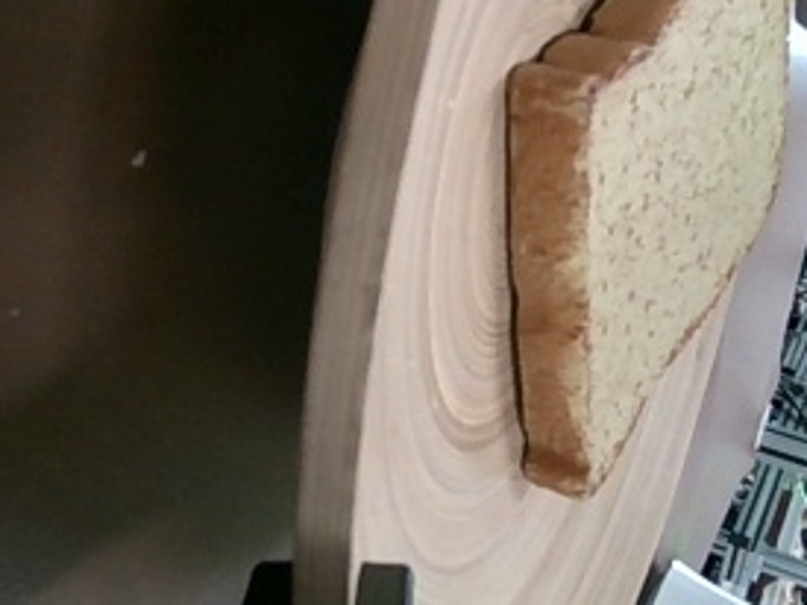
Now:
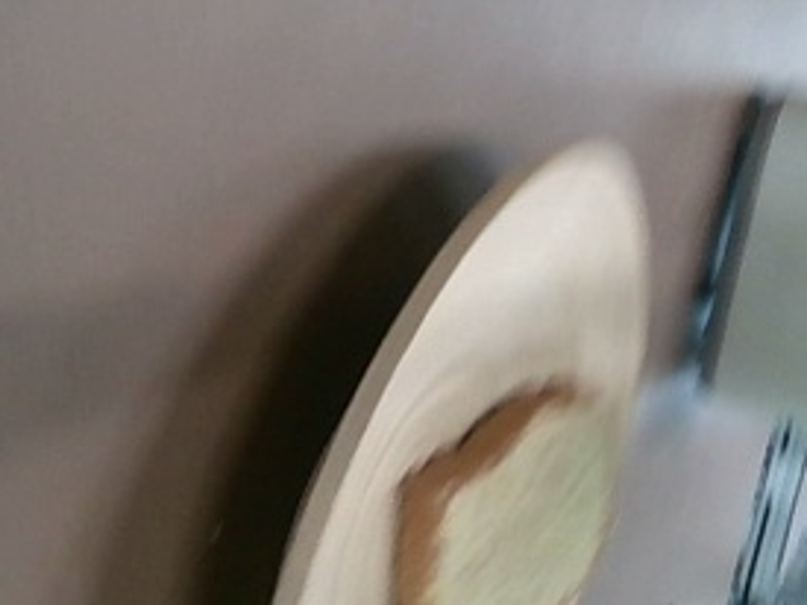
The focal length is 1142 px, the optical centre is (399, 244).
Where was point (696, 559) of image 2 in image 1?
[785, 236]
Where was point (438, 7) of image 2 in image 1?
out of view
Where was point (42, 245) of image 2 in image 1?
out of view
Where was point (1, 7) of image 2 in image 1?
out of view
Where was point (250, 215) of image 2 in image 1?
out of view
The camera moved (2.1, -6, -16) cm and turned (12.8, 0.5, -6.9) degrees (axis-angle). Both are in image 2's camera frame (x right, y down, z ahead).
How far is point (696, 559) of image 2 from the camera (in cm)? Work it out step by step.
In image 1: (785, 236)
Lens distortion: small
Without the rotation = (785, 236) rotated by (-12.8, -0.5, 6.9) degrees = (767, 542)
Shift in x = 767 - 696 = 71 px
Pixels from centre = 767 - 399 = 368 px
Depth = (focal length * move right - pixels from centre * move ahead) / shift = (1142 * 2.1 - 368 * (-16)) / 71 = (2398.2 - (-5888)) / 71 = 8286.2 / 71 = 116.7 cm
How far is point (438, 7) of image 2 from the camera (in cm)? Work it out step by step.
In image 1: out of view, so can't triangulate
Depth ~ 37.1 cm
